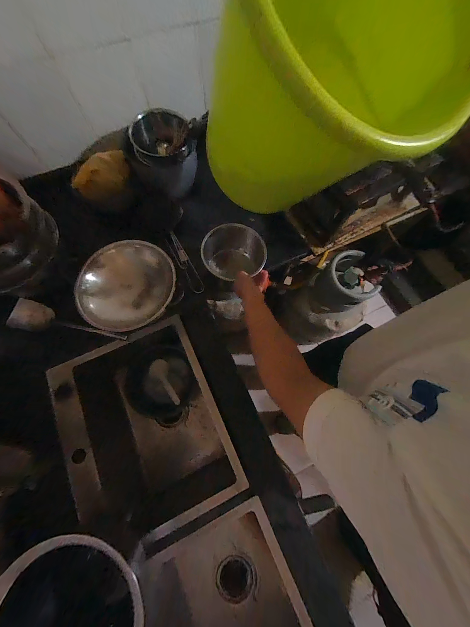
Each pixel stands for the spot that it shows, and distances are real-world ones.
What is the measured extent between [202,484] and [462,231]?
5.636ft

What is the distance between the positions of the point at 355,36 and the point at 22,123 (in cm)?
90.9

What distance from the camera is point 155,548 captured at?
48.4 centimetres

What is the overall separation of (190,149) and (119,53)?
1.169 ft

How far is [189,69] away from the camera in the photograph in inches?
26.89

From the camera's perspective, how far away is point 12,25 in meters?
0.537

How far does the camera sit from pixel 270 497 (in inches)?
21.54

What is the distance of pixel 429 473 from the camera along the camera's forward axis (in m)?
0.160

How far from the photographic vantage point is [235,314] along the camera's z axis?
2.347ft

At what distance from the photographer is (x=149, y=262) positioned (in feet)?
1.868

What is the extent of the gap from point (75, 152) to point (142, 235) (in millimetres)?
378

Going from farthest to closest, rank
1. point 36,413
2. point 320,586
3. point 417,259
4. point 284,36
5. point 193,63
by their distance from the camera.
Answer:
point 417,259 → point 193,63 → point 36,413 → point 320,586 → point 284,36

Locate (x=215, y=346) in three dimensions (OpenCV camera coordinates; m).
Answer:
(-0.060, 0.103, 0.670)

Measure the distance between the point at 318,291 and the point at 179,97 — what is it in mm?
865

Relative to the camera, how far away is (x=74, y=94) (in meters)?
0.682

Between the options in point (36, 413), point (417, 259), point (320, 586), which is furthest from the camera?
point (417, 259)

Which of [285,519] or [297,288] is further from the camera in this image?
[297,288]

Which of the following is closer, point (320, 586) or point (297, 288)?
point (320, 586)

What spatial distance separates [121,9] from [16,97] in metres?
0.381

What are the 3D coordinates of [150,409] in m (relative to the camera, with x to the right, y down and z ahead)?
(-0.277, 0.317, 0.719)

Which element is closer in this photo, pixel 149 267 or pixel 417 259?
pixel 149 267

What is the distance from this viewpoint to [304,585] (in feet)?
1.635

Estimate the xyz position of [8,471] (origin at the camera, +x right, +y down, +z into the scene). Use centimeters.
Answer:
(-49.6, 34.5, 47.8)
